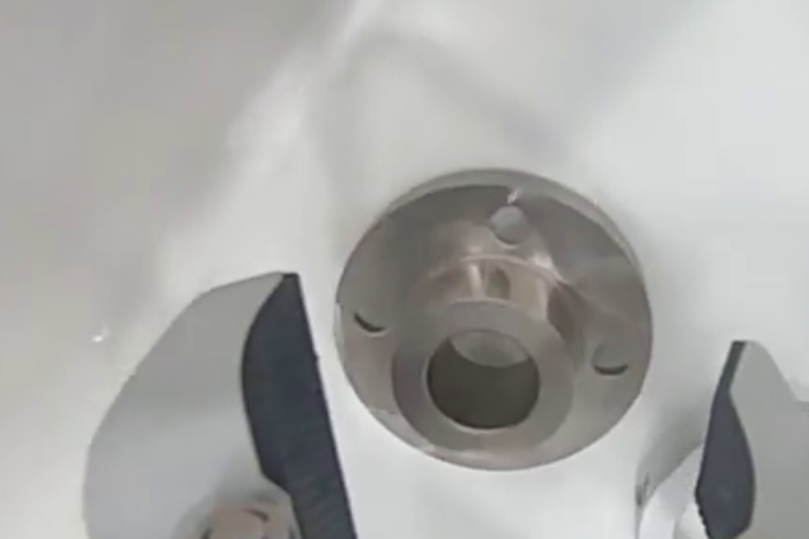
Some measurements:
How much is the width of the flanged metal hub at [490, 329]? Roughly 5 centimeters
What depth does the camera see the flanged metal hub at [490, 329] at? Roughly 15 centimeters
